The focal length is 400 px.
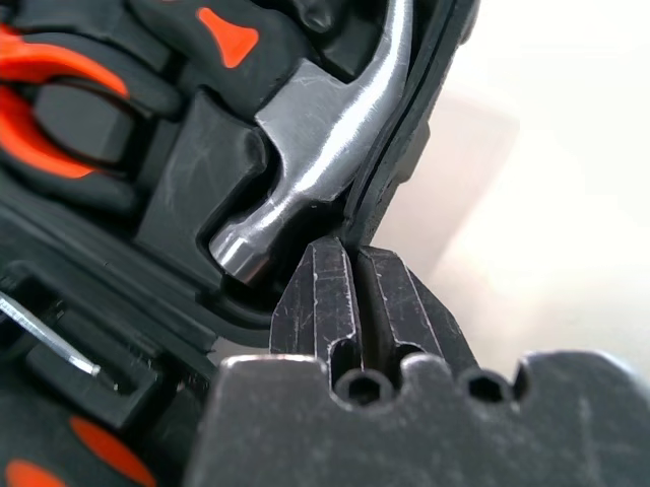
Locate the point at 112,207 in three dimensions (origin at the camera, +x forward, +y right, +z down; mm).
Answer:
(116, -60, -10)

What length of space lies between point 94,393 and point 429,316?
0.102m

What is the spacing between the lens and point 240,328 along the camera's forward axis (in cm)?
10.0

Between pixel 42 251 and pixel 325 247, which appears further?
pixel 42 251

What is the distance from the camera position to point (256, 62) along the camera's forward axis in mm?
118

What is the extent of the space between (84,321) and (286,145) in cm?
7.6

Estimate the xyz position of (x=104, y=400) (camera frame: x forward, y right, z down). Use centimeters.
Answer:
(11.8, -6.4, 4.7)

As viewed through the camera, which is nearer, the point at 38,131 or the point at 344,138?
the point at 344,138

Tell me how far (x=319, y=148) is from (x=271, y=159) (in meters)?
0.015

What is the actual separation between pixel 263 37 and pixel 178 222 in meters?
0.060

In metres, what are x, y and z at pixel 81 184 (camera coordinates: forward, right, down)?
(0.119, -0.072, -0.018)

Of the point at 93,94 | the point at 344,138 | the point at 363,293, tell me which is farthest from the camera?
the point at 93,94

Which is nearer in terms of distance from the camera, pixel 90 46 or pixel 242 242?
pixel 242 242

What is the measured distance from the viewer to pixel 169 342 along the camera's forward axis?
0.356 feet

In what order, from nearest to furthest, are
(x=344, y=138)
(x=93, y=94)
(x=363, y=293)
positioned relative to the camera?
(x=363, y=293), (x=344, y=138), (x=93, y=94)

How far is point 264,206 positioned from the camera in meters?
0.103

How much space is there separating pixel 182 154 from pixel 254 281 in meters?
0.050

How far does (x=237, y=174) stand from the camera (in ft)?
0.389

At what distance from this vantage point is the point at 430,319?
0.212ft

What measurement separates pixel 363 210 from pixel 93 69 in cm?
9.9

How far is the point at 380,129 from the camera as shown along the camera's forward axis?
0.096m

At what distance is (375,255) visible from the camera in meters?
0.085

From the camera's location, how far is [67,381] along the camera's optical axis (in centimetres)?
12.0
